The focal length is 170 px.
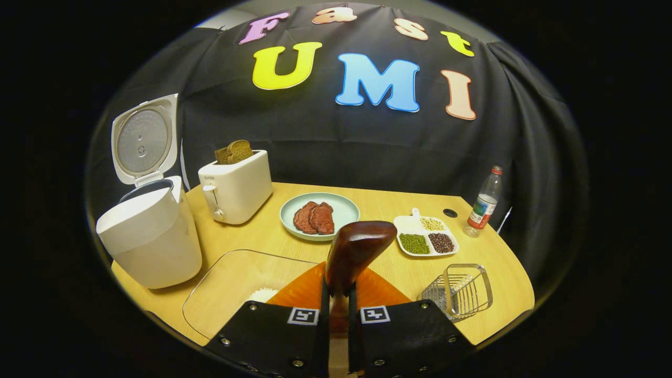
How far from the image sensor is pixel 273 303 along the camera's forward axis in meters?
0.072

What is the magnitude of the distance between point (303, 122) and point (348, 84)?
26.3 centimetres

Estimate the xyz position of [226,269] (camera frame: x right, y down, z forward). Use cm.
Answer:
(-21.9, 17.4, 24.5)

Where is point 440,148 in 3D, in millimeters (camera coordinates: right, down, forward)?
(452, -218, 624)

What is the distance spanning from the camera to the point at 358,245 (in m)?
0.070

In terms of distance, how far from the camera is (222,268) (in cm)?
24.4

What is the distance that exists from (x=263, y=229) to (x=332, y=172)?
0.435m

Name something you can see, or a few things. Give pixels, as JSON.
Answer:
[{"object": "clear tray", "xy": [231, 283]}]

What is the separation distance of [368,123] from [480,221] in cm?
56.5

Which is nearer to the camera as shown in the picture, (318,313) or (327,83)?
(318,313)

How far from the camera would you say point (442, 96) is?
518 millimetres

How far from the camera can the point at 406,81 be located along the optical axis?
0.520 meters

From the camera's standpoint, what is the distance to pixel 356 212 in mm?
435

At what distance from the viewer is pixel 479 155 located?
59.2cm

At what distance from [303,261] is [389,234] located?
0.910ft

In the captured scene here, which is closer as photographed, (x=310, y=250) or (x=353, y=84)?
(x=310, y=250)

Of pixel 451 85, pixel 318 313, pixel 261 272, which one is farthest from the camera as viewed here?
pixel 451 85

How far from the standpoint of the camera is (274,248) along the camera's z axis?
12.78 inches
